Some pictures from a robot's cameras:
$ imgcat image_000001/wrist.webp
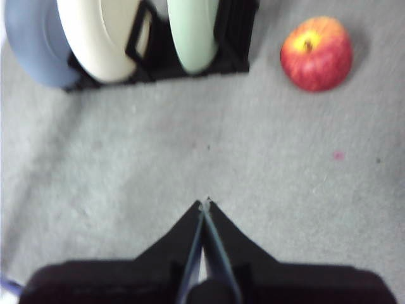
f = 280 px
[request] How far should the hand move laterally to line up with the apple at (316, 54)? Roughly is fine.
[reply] 109 mm to the right.
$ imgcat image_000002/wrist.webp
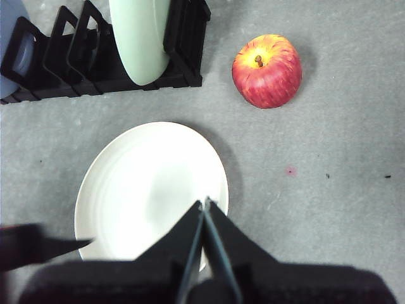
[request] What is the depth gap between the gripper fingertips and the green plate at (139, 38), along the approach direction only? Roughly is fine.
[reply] About 176 mm.
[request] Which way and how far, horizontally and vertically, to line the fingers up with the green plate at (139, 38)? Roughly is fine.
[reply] 64 mm to the left / 74 mm up.
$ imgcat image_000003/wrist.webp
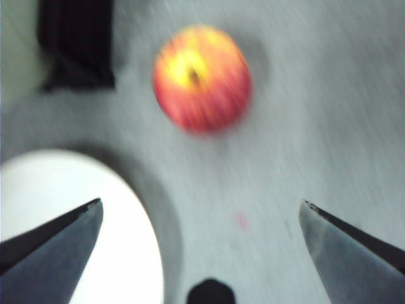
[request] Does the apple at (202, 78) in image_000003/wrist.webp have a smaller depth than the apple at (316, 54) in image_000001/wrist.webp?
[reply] Yes.
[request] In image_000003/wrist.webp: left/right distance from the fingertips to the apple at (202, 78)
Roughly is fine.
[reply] 3 mm to the left.
